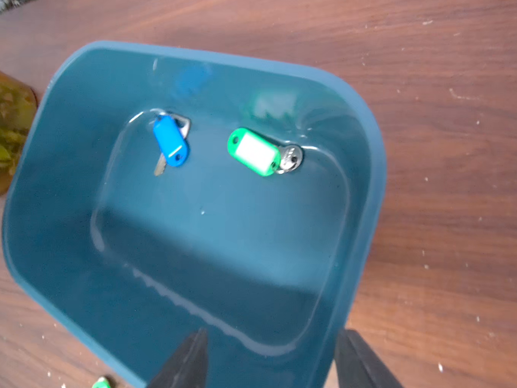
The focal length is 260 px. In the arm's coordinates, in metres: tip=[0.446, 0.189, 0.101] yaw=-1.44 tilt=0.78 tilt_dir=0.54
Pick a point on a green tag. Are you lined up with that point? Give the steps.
Green tag: pixel (253, 152)
Spot straight below the gripper: (304, 313)
Error right in the picture ≈ -0.029 m
Error up in the picture ≈ 0.102 m
Picture right, in the arm's axes = (cos(yaw), sin(yaw)) = (cos(-1.44), sin(-1.44)) = (0.130, -0.991)
Picture up, in the arm's axes = (-sin(yaw), cos(yaw)) = (0.991, 0.130)
Move = error right * picture right + error up * picture up = -0.029 * (0.130, -0.991) + 0.102 * (0.991, 0.130) = (0.097, 0.042) m
New position = tip + move = (0.446, 0.189) + (0.097, 0.042) = (0.543, 0.231) m
Distance to move = sqrt(0.097^2 + 0.042^2) = 0.106 m
Lined up (within 0.02 m)? 0.106 >= 0.02, so no
